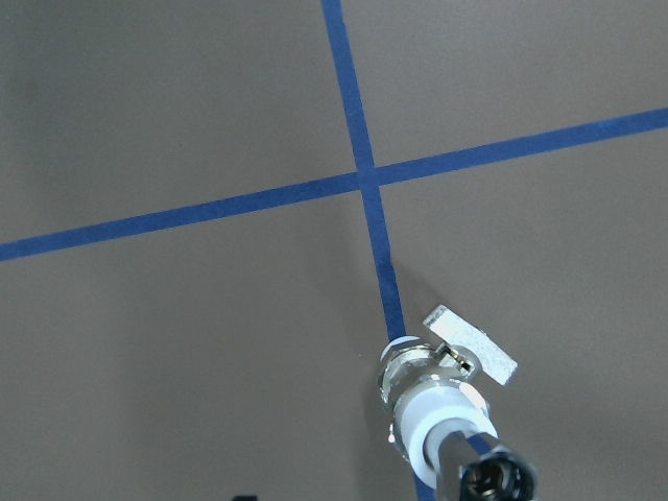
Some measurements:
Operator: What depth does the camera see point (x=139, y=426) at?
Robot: 28.7 cm.
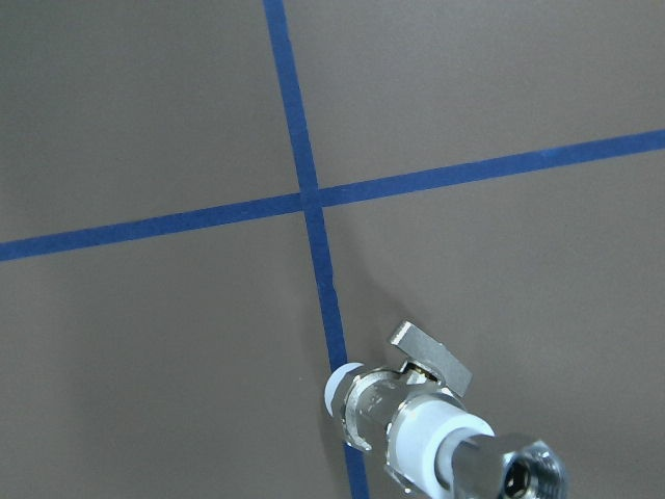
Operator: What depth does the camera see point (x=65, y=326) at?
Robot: 26.7 cm.
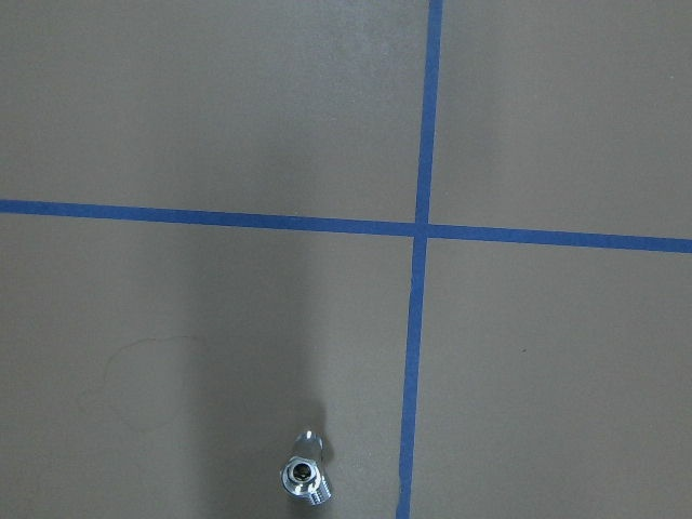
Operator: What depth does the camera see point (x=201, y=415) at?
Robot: 37.2 cm.
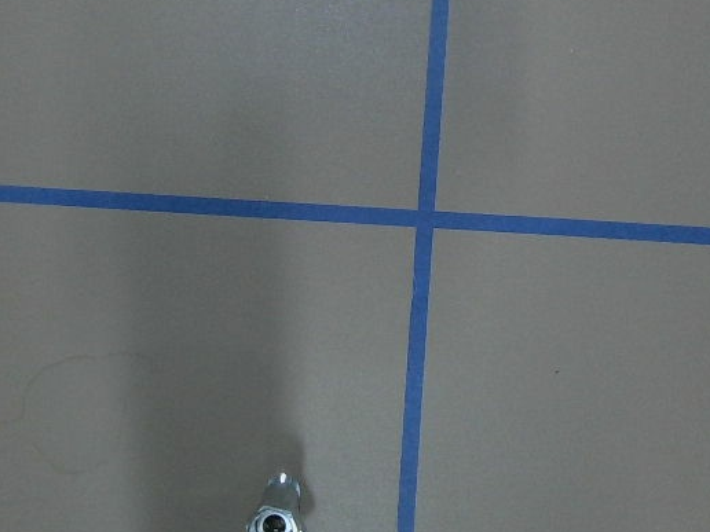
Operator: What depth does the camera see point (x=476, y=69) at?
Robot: 36.8 cm.
